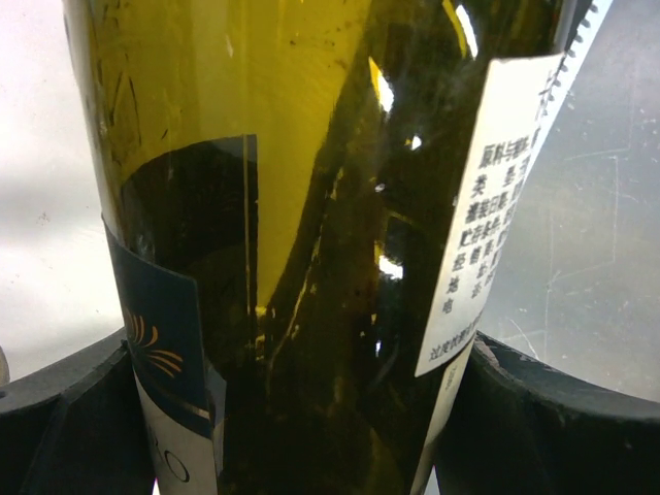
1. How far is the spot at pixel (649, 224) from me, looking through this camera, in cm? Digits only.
38.6
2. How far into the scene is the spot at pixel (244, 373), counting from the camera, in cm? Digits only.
6.5
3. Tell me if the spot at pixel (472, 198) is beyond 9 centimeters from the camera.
no
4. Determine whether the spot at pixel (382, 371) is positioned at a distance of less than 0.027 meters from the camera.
no
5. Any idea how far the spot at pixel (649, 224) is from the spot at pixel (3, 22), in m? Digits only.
0.478
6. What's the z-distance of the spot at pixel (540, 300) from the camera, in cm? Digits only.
37.1
